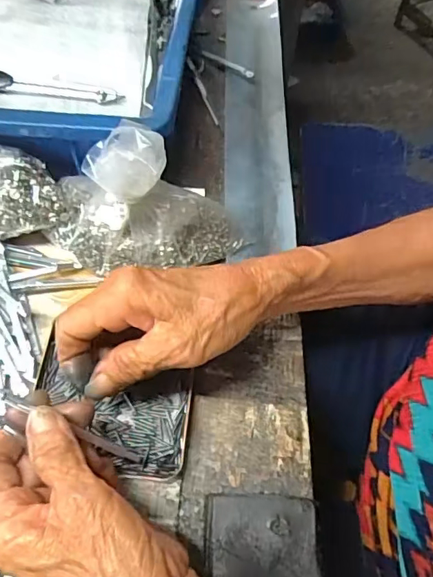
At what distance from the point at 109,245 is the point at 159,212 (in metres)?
0.045

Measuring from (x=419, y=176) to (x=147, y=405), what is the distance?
0.974 m

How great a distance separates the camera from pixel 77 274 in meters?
0.350

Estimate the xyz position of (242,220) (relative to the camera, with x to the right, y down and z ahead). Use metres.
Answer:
(0.019, -0.051, 0.374)

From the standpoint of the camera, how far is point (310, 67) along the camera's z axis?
1.465m

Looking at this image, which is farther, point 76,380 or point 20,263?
point 20,263

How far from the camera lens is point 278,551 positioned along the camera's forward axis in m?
0.264

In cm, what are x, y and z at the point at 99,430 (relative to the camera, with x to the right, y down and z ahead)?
(-7.1, 8.5, 29.9)

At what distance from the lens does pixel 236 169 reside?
0.406m

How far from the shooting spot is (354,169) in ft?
3.621

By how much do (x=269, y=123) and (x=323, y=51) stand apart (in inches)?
48.69

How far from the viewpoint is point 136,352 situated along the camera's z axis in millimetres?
252

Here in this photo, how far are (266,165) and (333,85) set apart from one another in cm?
117.4

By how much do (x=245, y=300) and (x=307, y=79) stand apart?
1351 mm

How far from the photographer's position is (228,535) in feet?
0.875

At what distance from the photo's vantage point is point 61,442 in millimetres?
222

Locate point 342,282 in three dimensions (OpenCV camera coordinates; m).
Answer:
(0.072, -0.003, 0.299)

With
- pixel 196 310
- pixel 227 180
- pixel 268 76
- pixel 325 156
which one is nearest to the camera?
pixel 196 310

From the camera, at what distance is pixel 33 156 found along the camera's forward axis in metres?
0.354

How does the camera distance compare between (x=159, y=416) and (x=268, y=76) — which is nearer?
(x=159, y=416)

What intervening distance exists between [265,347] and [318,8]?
5.088 ft

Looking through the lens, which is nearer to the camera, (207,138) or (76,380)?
(76,380)

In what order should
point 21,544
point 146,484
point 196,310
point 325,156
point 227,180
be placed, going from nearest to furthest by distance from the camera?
1. point 21,544
2. point 196,310
3. point 146,484
4. point 227,180
5. point 325,156
